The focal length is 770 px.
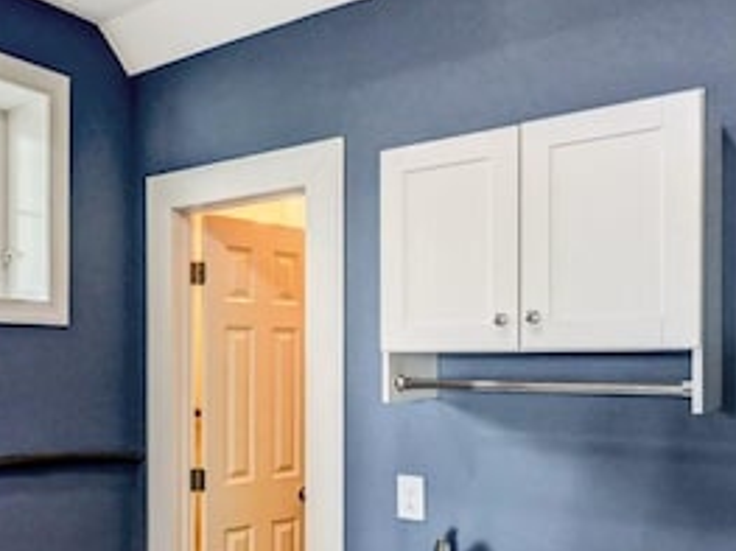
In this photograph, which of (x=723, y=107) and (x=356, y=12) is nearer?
(x=723, y=107)

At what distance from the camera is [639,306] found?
173 centimetres

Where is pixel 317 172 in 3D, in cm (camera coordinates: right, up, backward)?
(-18, 31, -249)

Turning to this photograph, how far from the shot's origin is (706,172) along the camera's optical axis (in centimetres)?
176

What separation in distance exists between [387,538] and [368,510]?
101 millimetres

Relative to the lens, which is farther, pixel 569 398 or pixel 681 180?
pixel 569 398

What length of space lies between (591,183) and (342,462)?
108 centimetres

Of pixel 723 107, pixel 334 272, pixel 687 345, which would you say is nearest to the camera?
pixel 687 345

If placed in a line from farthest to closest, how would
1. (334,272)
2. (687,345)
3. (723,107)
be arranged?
(334,272) → (723,107) → (687,345)

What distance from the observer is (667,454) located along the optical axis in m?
1.92

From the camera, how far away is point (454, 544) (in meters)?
2.14

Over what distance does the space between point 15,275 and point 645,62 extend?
1954 millimetres

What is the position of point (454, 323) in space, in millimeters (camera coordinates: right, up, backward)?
(189, -123, -1902)

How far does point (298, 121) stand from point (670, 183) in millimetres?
1208

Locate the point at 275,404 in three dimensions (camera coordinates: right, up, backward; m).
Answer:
(-0.39, -0.53, -3.11)

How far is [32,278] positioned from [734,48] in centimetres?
206

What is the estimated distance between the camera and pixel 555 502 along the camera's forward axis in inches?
79.6

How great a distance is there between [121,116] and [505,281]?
173 cm

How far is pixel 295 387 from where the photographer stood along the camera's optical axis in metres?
3.26

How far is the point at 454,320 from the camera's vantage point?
6.25 ft

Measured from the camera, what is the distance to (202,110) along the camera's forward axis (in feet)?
9.02

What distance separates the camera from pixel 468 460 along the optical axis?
7.04 ft

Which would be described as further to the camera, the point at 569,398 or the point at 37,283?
the point at 37,283
